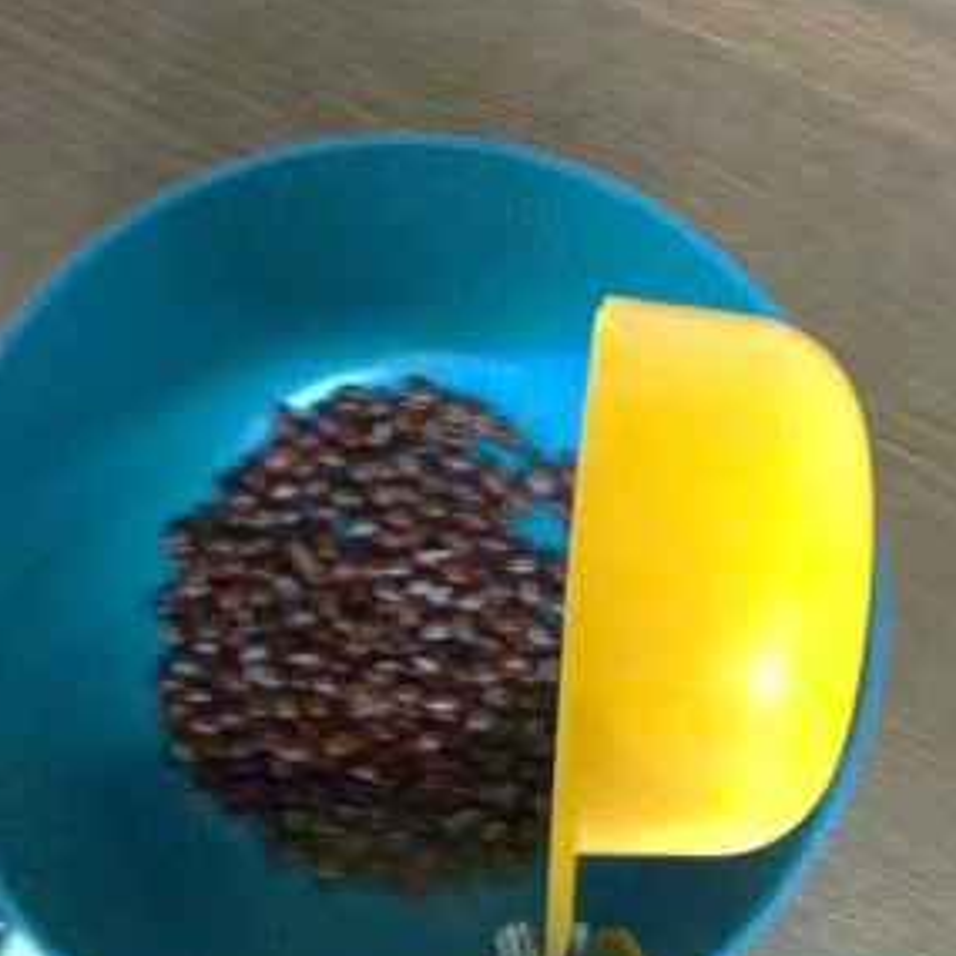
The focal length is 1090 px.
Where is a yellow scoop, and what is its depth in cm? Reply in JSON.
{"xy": [719, 568], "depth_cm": 9.6}
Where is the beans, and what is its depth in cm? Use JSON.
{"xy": [357, 669], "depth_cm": 24.3}
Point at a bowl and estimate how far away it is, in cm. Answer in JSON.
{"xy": [21, 555], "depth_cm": 20.8}
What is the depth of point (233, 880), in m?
0.223
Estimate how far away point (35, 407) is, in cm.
20.2
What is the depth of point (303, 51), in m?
0.316
